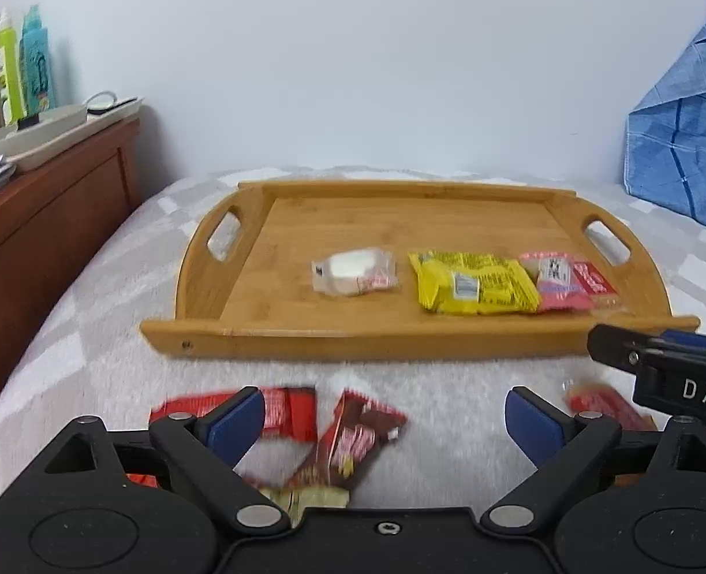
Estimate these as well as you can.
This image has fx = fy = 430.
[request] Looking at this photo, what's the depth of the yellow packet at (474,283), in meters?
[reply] Around 0.281 m.
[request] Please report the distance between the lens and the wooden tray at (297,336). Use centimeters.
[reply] Around 24.6 cm.
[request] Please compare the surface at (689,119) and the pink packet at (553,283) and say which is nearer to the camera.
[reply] The pink packet at (553,283).
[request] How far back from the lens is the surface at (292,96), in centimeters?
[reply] Around 61.1 cm.
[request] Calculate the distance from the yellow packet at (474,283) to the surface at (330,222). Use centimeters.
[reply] Around 17.5 cm.
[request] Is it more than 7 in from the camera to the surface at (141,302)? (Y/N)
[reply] Y.
